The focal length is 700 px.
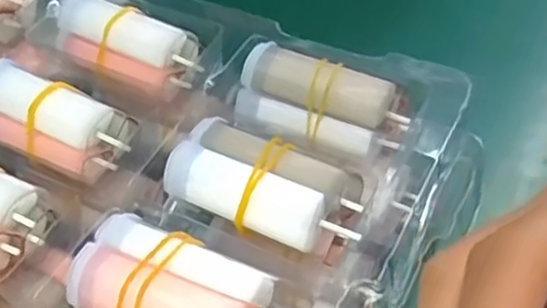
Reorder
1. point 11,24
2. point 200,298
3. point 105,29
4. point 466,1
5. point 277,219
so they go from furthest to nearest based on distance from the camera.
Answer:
point 466,1, point 11,24, point 105,29, point 277,219, point 200,298

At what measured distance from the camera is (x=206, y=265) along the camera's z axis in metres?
0.228

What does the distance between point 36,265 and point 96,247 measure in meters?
0.056

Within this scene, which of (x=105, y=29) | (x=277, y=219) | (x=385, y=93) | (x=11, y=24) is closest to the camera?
(x=277, y=219)

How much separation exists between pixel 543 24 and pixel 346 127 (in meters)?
0.956

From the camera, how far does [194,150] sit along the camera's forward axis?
10.10 inches

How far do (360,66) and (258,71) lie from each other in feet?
0.148

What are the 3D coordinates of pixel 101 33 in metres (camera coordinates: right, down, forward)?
(-0.077, -0.054, 0.314)

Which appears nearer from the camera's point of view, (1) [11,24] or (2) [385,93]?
(2) [385,93]

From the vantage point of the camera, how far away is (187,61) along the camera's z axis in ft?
1.013

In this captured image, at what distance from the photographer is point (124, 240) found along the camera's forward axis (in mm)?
234

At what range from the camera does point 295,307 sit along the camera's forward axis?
0.260 meters

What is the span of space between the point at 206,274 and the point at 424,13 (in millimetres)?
978

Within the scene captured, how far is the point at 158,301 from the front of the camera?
21.6 cm

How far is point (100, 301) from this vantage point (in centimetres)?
22.6

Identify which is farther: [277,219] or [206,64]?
[206,64]

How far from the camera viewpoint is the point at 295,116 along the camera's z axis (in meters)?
0.280

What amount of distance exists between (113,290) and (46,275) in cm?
5.7

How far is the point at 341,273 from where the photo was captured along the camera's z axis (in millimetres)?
266

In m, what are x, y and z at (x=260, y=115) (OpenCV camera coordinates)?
(-0.005, -0.015, 0.285)

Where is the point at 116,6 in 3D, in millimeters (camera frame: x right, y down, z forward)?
(-71, -66, 317)

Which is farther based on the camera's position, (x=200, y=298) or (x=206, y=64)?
(x=206, y=64)
